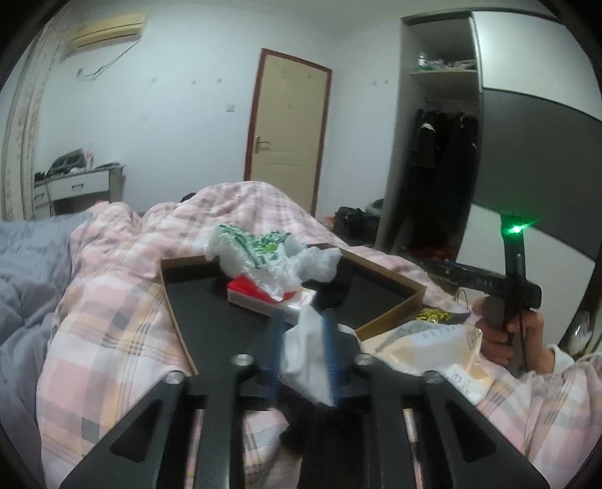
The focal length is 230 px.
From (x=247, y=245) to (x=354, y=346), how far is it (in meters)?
0.18

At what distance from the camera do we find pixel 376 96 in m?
1.73

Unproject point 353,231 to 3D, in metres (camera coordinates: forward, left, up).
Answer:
(1.480, -0.325, 0.152)

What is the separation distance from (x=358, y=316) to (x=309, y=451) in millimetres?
194

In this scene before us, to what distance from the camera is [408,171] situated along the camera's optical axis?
1.20 m

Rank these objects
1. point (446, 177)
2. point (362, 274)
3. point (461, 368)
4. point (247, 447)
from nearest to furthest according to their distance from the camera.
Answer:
point (247, 447), point (461, 368), point (362, 274), point (446, 177)

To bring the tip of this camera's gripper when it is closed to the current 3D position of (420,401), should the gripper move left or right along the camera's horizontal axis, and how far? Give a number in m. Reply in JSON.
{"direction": "right", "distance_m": 0.042}

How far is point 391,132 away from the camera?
170.1cm

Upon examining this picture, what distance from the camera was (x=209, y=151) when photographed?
73.24 inches

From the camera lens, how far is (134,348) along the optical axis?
128 millimetres

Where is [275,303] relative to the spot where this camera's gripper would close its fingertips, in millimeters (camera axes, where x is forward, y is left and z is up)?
(114, 29, -18)

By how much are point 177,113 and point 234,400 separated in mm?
2247

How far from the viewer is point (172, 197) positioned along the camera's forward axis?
1.84m

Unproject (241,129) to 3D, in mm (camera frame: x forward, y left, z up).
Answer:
(1932, 592, 1197)

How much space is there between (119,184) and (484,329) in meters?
2.26

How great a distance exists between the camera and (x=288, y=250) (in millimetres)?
291

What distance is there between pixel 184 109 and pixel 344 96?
1636 mm

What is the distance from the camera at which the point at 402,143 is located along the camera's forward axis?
44.69 inches

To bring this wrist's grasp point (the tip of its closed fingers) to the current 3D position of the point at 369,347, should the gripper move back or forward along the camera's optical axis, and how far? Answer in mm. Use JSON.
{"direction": "forward", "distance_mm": 31}

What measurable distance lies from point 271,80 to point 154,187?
1.52 metres

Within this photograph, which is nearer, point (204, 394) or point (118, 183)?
point (204, 394)

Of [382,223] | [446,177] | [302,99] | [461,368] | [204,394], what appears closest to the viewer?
[204,394]

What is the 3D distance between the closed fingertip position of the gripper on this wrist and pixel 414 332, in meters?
0.10

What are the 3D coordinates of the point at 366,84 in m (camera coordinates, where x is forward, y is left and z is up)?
(1.788, -0.625, 1.694)

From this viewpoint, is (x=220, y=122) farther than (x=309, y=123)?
No

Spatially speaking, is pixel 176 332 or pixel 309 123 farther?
pixel 309 123

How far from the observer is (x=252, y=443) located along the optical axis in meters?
0.11
